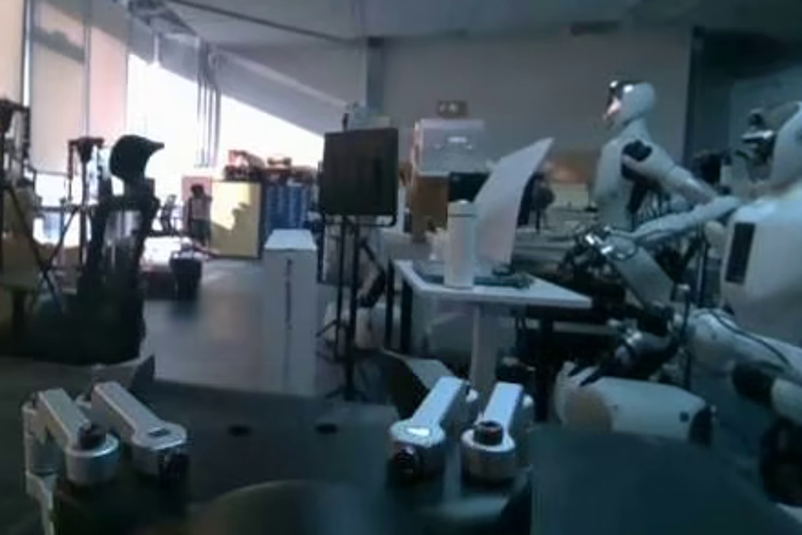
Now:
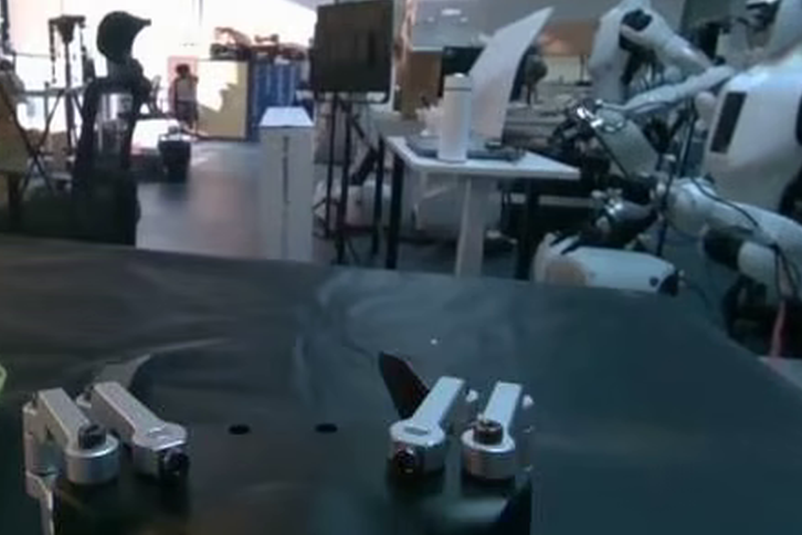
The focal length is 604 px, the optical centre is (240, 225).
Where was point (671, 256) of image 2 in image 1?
[700, 390]
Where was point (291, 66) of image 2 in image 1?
[302, 188]
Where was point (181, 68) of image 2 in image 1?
[196, 188]
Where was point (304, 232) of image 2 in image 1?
[305, 359]
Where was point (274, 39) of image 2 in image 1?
[287, 162]
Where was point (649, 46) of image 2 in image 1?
[652, 176]
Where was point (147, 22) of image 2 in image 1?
[160, 146]
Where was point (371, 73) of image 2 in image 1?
[378, 198]
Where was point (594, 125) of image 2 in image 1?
[604, 251]
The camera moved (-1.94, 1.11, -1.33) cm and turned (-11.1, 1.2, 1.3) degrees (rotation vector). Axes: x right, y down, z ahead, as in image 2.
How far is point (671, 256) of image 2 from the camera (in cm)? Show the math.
In image 1: (700, 390)
Lens distortion: small
With the camera's turn undone = (700, 390) rotated by (11.1, -1.2, -1.3) degrees = (669, 258)
Shift in x = 669 - 671 = -2 px, too small to triangulate
Estimated depth ~ 290.5 cm
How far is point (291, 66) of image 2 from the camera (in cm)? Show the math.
In image 1: (302, 188)
Lens distortion: small
With the camera's turn undone = (302, 188) rotated by (11.1, -1.2, -1.3) degrees = (289, 66)
Shift in x = 289 - 291 = -2 px, too small to triangulate
Estimated depth ~ 725.8 cm
